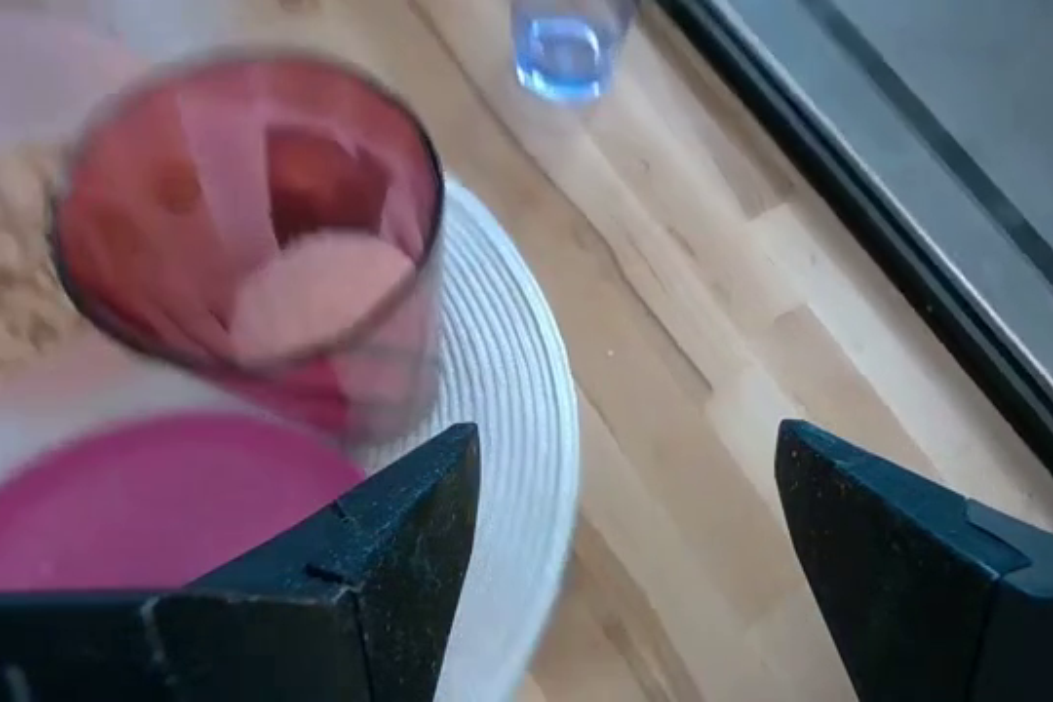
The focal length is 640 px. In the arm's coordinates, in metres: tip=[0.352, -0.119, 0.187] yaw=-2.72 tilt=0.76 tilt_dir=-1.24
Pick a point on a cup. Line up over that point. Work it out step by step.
Cup: at (246, 244)
Where the gripper would land: (576, 554)
Gap right in the image: about -0.123 m
Gap up in the image: about 0.093 m
Image right, in the arm's axes = (cos(yaw), sin(yaw)) = (cos(-2.72), sin(-2.72)) = (-0.912, -0.409)
Image up, in the arm's axes = (-sin(yaw), cos(yaw)) = (0.409, -0.912)
Move = gap right * image right + gap up * image up = -0.123 * (-0.912, -0.409) + 0.093 * (0.409, -0.912) = (0.150, -0.035) m
Target = tip + move = (0.352, -0.119) + (0.150, -0.035) = (0.502, -0.154) m
Distance to move = sqrt(0.150^2 + (-0.035)^2) = 0.154 m
Already lined up (within 0.02 m)? 0.154 >= 0.02, so no
